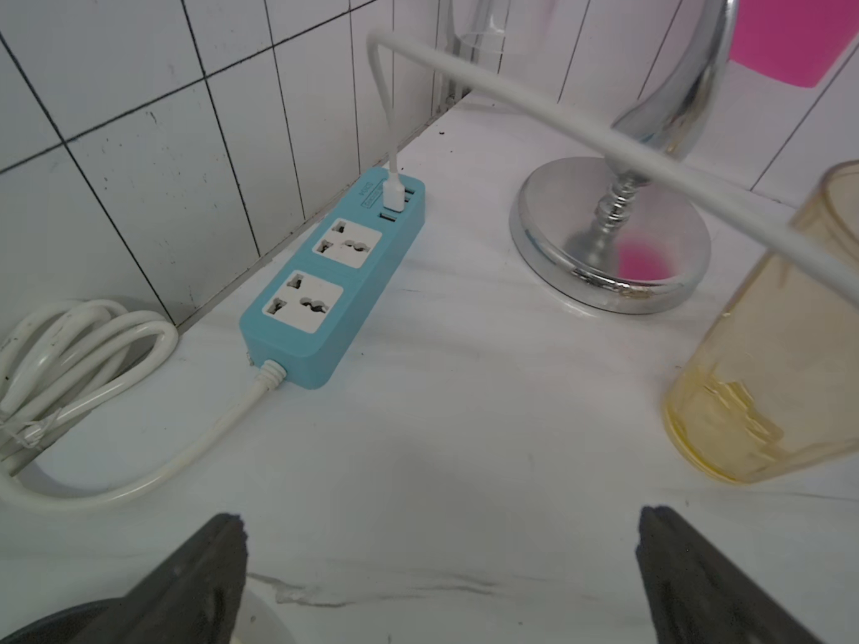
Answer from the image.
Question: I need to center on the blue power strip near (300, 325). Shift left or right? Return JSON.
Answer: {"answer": "left"}

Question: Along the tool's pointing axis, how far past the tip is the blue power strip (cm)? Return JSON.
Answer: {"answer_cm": 13.0}

